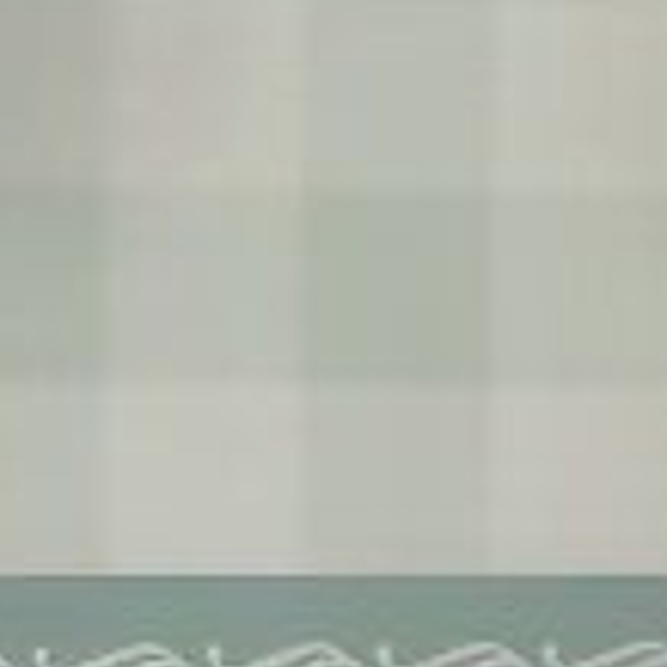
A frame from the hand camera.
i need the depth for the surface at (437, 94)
31.3 centimetres
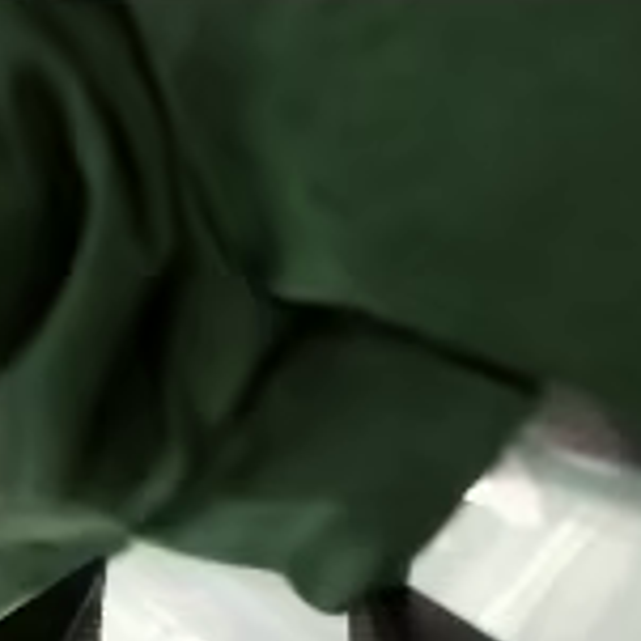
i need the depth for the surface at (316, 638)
21.6 centimetres
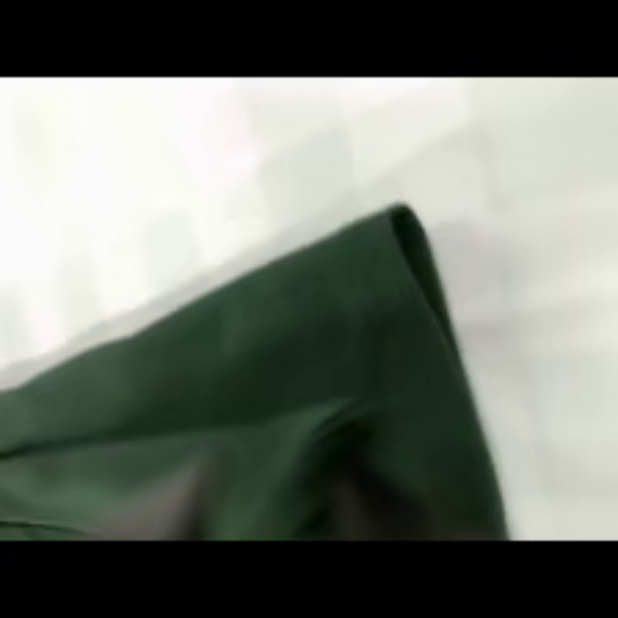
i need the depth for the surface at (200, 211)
24.7 centimetres
